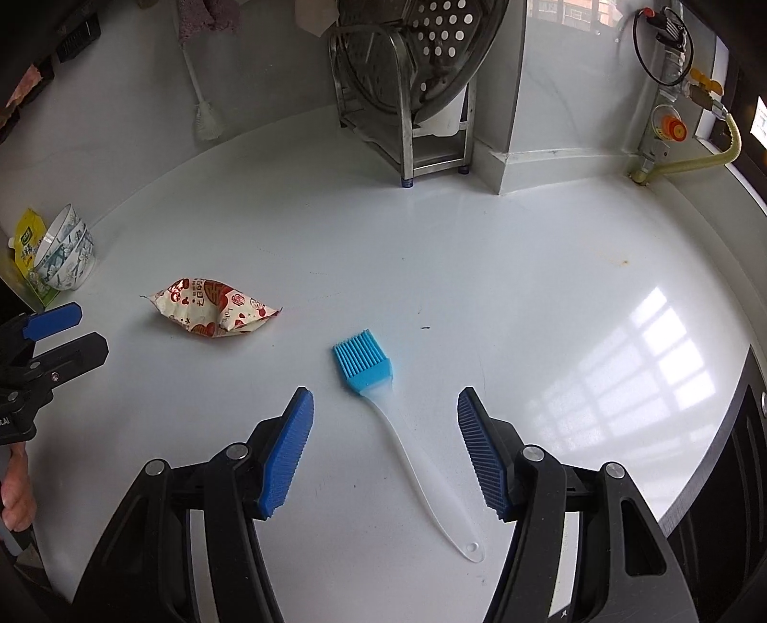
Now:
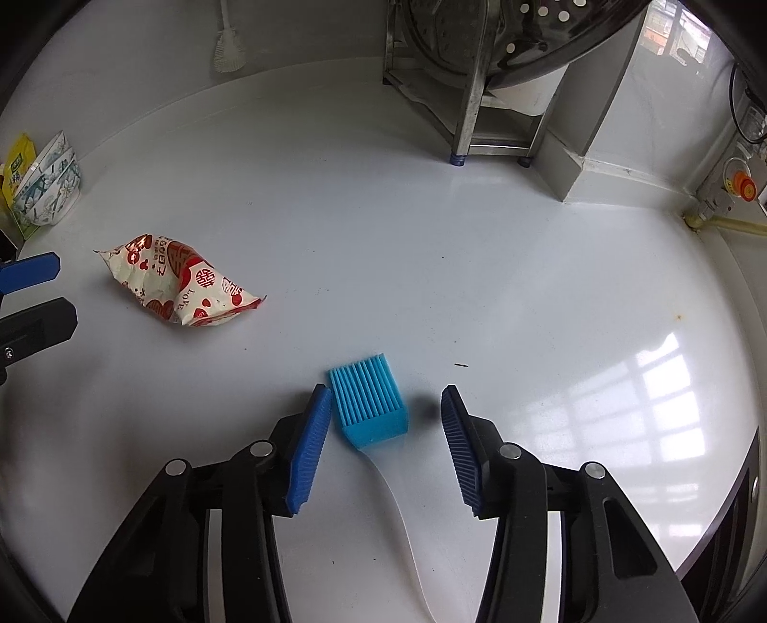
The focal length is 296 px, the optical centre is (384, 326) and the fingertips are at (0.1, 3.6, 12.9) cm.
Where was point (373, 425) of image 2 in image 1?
[368, 373]
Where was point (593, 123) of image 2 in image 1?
[508, 123]
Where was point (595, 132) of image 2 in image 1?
[511, 129]
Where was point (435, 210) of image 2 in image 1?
[394, 226]
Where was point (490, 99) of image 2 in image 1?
[419, 130]
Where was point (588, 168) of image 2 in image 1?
[512, 162]
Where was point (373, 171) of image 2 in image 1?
[344, 205]
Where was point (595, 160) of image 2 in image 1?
[518, 153]
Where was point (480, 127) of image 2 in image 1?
[419, 152]
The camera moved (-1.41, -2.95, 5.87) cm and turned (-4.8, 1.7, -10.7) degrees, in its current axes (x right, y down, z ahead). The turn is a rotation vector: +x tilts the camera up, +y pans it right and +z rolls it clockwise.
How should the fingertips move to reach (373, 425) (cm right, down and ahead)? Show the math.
Match in image 1: (368, 373)
Lens distortion: small
Corrected for the turn = (368, 373) rotated by (4.8, -1.7, 10.7) degrees = (353, 344)
Shift in y = 344 - 425 = -81 px
Pixels from centre = 344 - 326 = 18 px
Depth = (focal length × move down - pixels from centre × move ahead) / shift = (296 × (-2.95) - 18 × 5.87) / (-81) = (-873.2 - 105.66) / (-81) = -978.86 / (-81) = 12.1 cm
Right of the camera ≈ -0.5 cm
Down from the camera ≈ 4.2 cm
From the fingertips = (right, down, depth) - fingertips = (-0.5, 4.2, 12.1) - (0.1, 3.6, 12.9) = (-0.6, 0.6, -0.8) cm
Between the fingers? yes
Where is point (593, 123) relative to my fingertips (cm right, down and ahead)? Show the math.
Match in image 1: (508, 123)
Lens distortion: too large to triangulate
Depth ≈ 14.0 cm
Right of the camera ≈ 15.8 cm
Down from the camera ≈ -15.4 cm
From the fingertips = (right, down, depth) - fingertips = (15.8, -15.4, 14.0) - (0.1, 3.6, 12.9) = (15.7, -19.0, 1.1) cm
Between the fingers? no
